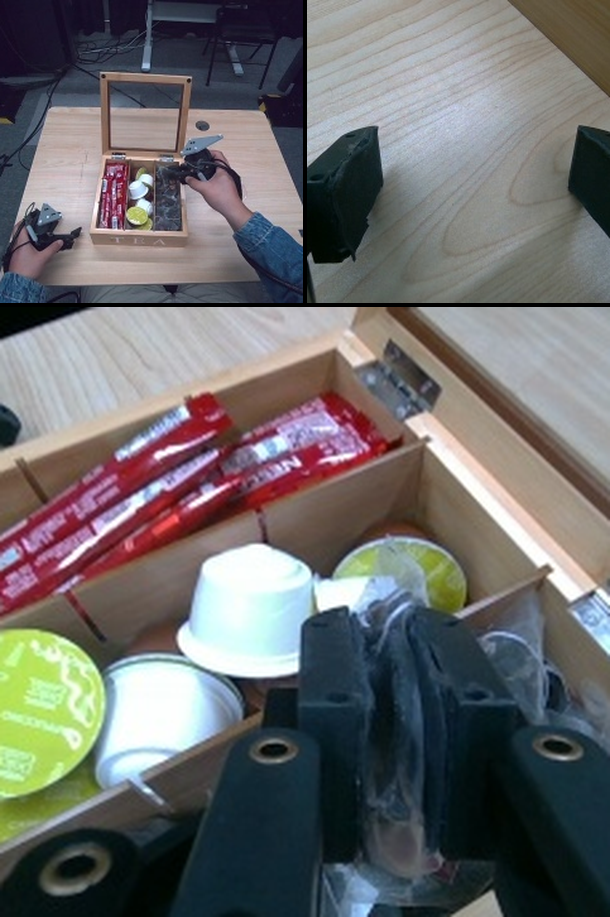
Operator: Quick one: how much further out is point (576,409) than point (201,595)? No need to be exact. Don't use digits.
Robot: thirteen centimetres
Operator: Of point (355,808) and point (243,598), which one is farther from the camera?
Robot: point (243,598)
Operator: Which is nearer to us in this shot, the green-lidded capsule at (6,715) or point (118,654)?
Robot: the green-lidded capsule at (6,715)
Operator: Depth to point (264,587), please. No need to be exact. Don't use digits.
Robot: nineteen centimetres
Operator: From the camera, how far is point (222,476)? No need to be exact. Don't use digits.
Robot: twenty-four centimetres
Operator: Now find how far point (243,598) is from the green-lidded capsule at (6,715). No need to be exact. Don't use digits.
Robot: eight centimetres
